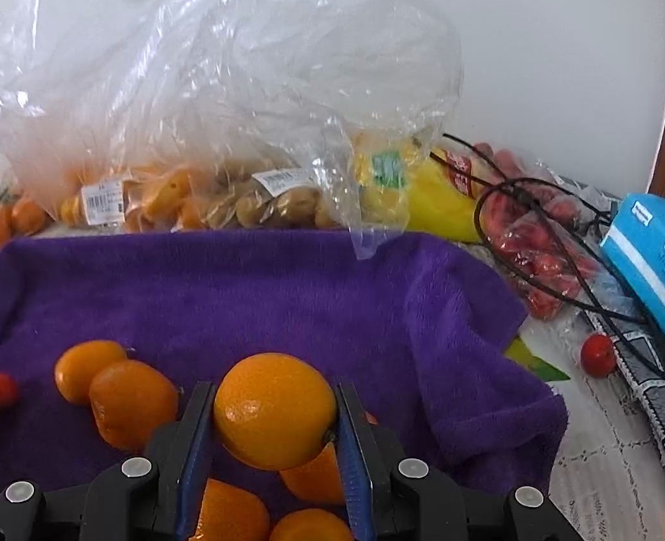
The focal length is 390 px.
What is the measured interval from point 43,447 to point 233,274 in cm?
16.3

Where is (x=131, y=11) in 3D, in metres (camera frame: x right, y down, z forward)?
(-0.123, -0.175, 0.193)

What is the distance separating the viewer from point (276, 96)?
0.217 meters

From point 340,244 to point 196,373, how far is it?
0.385 ft

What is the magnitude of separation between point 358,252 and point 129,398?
153 mm

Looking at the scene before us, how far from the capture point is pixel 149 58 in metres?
0.203

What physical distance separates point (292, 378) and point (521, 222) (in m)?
0.235

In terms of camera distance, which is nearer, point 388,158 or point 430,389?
point 430,389

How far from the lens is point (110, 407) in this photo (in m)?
0.139

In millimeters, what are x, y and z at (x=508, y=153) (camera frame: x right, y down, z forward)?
(180, -117, 355)

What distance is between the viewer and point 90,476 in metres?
0.141

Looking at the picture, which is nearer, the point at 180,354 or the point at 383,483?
the point at 383,483

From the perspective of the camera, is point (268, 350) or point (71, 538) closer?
point (71, 538)

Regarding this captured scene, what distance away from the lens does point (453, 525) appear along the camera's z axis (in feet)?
0.193

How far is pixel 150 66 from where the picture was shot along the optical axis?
20.9 centimetres

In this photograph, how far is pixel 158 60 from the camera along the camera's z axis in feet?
0.676

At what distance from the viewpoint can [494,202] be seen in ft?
0.937
